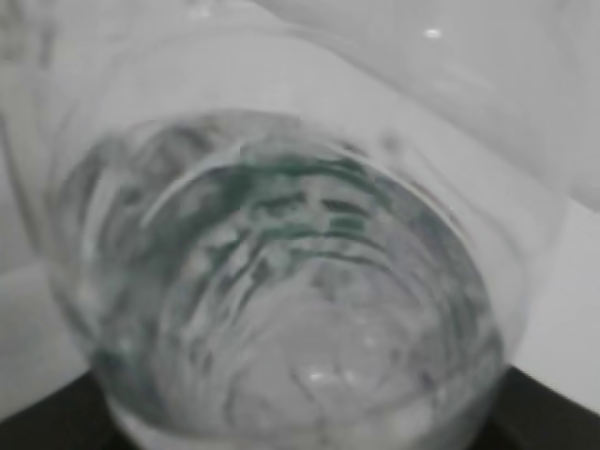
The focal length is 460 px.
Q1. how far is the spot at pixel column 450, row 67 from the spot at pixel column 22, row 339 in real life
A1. 40.6 cm

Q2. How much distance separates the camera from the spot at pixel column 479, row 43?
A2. 41.7 cm

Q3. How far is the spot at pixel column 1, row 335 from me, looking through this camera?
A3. 17.9 cm

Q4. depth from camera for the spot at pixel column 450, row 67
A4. 44.1 cm

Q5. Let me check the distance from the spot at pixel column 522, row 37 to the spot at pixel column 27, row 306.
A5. 40.4 cm

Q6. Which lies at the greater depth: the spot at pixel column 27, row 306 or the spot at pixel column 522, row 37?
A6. the spot at pixel column 522, row 37

